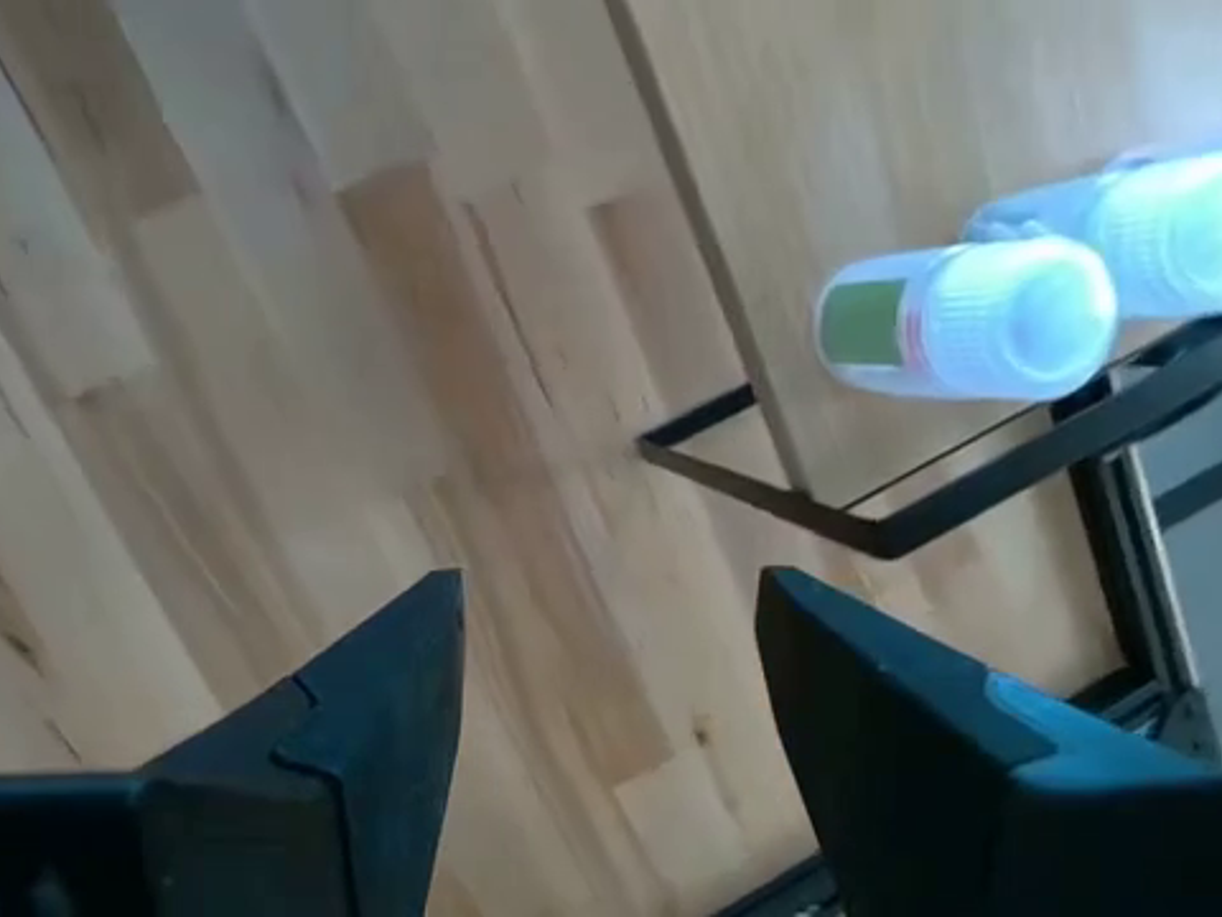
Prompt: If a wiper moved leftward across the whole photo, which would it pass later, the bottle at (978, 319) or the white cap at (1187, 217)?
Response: the bottle

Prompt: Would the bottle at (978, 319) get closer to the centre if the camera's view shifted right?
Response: yes

